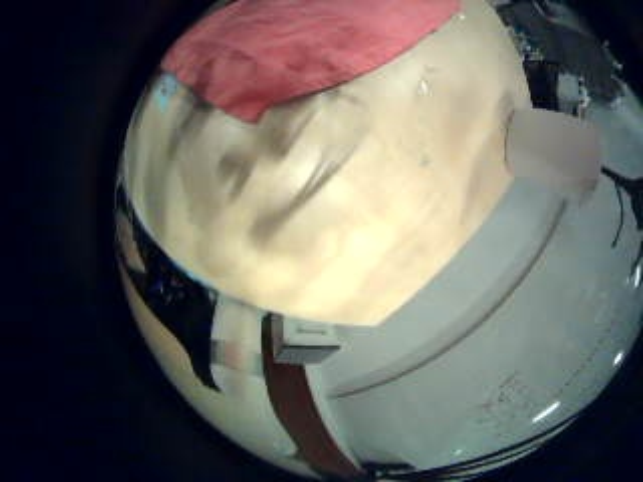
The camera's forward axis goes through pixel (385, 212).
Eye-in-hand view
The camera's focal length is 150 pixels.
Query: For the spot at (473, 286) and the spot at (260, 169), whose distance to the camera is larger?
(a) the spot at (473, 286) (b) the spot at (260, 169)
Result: (a)
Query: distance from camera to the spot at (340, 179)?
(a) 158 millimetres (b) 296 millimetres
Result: (a)
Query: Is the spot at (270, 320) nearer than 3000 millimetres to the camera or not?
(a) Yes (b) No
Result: (a)
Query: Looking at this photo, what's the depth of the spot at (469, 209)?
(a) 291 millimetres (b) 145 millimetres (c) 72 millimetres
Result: (a)
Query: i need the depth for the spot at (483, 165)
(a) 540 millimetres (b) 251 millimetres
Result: (b)
